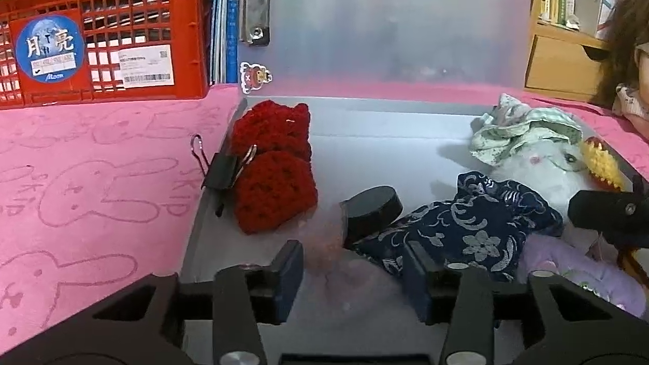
- Listing the binder clip and the navy floral pouch by position from left to right, someone accidentally reversed the order. Which ended up first, the navy floral pouch or the binder clip?
[a] the navy floral pouch
[b] the binder clip
- a
- If the arm is centered on the binder clip and needs to be centered on the black round lid, does it move left or right in the camera view?
[a] left
[b] right
- b
- Would panning the wrist camera slightly left bring the navy floral pouch nearer the image centre?
[a] yes
[b] no
- b
